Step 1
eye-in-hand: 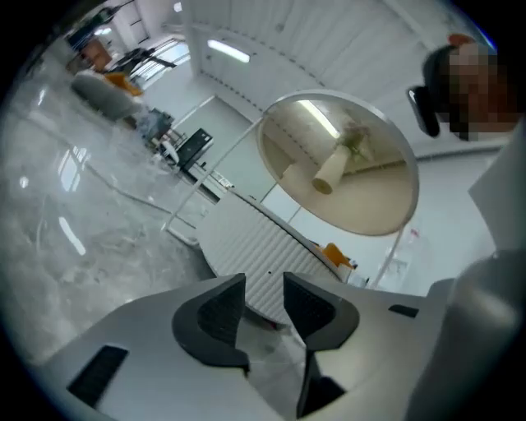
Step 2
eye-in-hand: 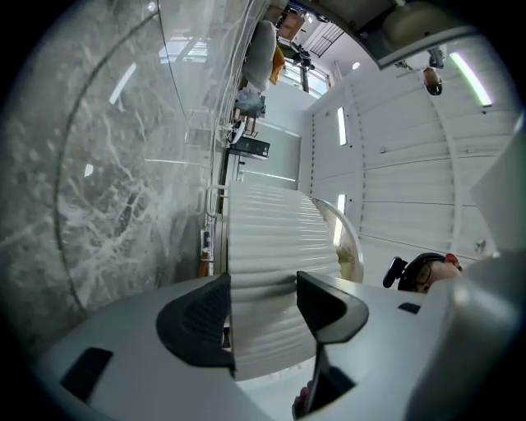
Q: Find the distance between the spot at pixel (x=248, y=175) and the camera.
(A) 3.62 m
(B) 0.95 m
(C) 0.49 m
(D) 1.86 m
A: A
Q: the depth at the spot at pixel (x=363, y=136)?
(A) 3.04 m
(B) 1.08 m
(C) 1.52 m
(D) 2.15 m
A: D
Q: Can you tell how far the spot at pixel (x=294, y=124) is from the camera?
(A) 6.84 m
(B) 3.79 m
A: B
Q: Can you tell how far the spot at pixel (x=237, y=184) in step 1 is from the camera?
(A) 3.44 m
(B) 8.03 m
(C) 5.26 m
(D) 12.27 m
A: A
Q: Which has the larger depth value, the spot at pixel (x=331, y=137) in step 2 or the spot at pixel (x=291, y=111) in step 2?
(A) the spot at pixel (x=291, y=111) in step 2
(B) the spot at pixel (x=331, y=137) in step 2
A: A
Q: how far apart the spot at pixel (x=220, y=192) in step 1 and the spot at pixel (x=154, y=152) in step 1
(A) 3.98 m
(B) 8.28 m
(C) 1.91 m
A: C
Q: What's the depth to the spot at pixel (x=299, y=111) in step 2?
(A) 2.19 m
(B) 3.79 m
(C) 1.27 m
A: B
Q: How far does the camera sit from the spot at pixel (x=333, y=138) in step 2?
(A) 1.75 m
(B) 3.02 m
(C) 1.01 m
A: B
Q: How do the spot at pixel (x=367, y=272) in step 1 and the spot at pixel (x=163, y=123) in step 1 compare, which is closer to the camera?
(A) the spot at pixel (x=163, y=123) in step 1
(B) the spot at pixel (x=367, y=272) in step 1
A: B
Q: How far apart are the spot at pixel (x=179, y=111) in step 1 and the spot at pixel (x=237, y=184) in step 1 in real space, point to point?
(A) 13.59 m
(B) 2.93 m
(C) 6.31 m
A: B
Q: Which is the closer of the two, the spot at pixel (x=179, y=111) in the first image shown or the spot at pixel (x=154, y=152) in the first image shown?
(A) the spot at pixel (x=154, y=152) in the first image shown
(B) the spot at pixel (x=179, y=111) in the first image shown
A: A
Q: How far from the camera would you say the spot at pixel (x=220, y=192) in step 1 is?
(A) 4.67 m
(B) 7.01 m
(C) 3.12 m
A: C
